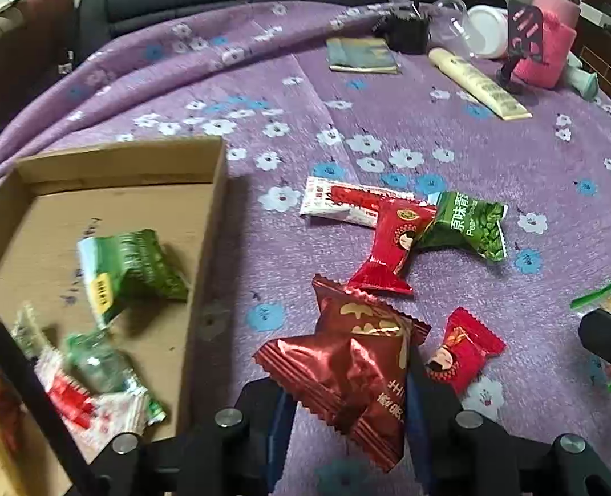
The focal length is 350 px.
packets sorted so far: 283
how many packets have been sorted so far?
283 packets

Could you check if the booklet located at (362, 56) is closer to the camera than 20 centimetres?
Nope

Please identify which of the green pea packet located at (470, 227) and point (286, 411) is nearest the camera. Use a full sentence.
Of the green pea packet located at (470, 227) and point (286, 411), the shallower in depth is point (286, 411).

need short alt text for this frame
A robot gripper among small wrapped snacks, with some already in a cardboard box on the left.

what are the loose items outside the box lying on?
They're on a purple cloth printed with white and blue flowers.

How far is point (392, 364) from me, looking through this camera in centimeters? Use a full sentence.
Point (392, 364) lies at roughly 9.8 centimetres from the camera.

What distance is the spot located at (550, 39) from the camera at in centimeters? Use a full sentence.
Along the camera's viewing axis, the spot located at (550, 39) is 31.3 centimetres out.

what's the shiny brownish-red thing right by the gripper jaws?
It's a sealed foil snack packet with crimped, zigzag ends.

